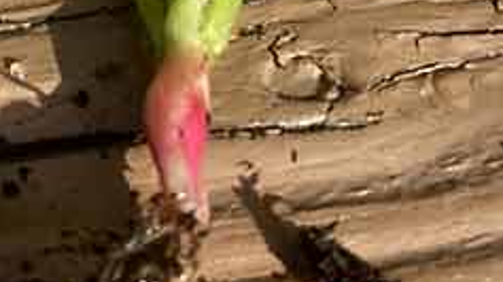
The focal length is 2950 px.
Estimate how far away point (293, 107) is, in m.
0.205
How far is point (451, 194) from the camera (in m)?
0.202
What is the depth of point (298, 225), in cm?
20.0
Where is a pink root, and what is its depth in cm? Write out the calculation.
Pixel: (181, 128)
Edges: (177, 49), (200, 227)
Apparent span = sqrt((200 - 177)^2 + (227 - 49)^2) = 179 px
Physical span ≈ 1.2 cm
Distance from the camera = focal length * physical span / apparent span = 2950 * 1.2 / 179 = 19.8 cm
